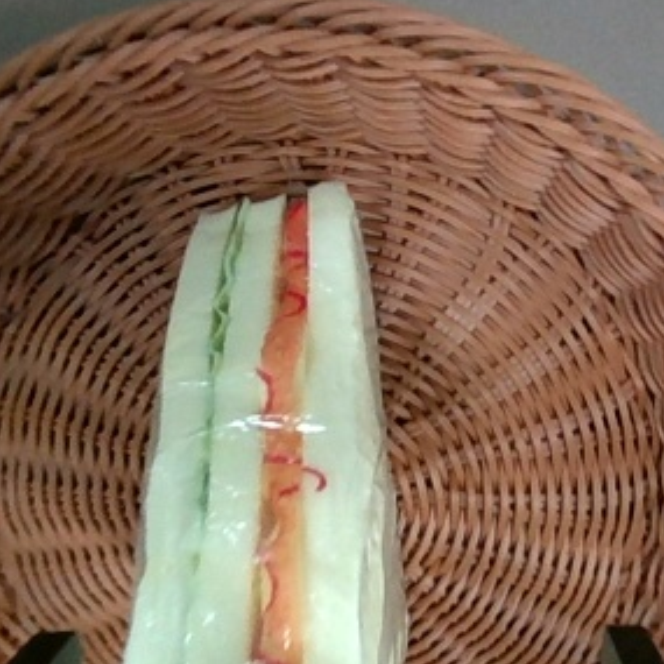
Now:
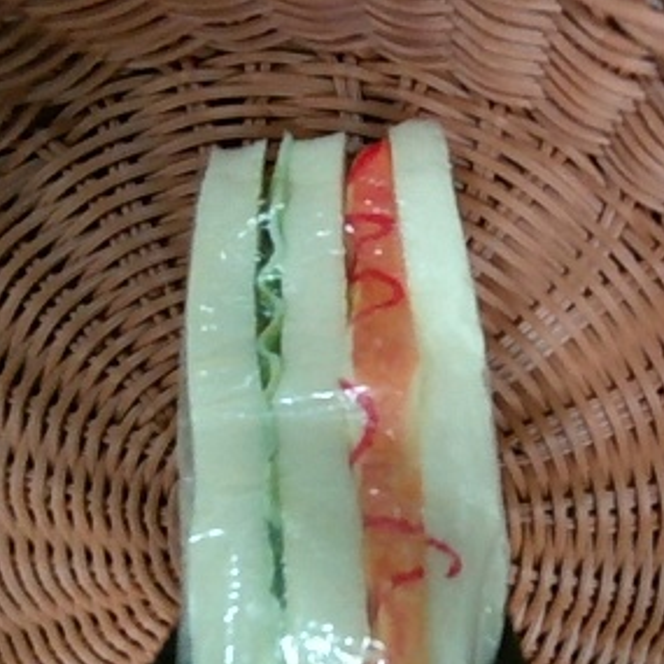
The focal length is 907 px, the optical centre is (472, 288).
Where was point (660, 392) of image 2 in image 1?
[561, 343]
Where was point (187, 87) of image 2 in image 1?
[175, 184]
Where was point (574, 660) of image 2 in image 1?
[541, 562]
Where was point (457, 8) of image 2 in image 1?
[353, 95]
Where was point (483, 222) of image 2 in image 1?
[405, 241]
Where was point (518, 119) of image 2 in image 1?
[418, 163]
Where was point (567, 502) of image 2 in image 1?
[508, 437]
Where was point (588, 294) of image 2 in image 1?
[492, 280]
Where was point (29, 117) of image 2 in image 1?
[64, 227]
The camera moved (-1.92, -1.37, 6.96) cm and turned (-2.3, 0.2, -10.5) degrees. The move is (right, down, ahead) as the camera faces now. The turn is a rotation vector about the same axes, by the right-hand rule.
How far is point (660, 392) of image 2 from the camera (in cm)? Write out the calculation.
Same point in image 1: (561, 343)
Lens distortion: small
Corrected for the turn = (561, 343) rotated by (2.3, -0.2, 10.5) degrees = (549, 322)
Shift in x = 549 - 660 = -111 px
Pixels from centre = 549 - 472 = 77 px
Depth = (focal length * move right - pixels from centre * move ahead) / shift = (907 * (-1.92) - 77 * 6.96) / (-111) = (-1741.44 - 535.92) / (-111) = -2277.36 / (-111) = 20.5 cm
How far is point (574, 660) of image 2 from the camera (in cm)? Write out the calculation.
Same point in image 1: (541, 562)
Lens distortion: small
Corrected for the turn = (541, 562) rotated by (2.3, -0.2, 10.5) degrees = (490, 530)
Shift in y = 530 - 660 = -130 px
Pixels from centre = 530 - 288 = 242 px
Depth = (focal length * move down - pixels from centre * move ahead) / shift = (907 * (-1.37) - 242 * 6.96) / (-130) = (-1242.59 - 1684.32) / (-130) = -2926.91 / (-130) = 22.5 cm
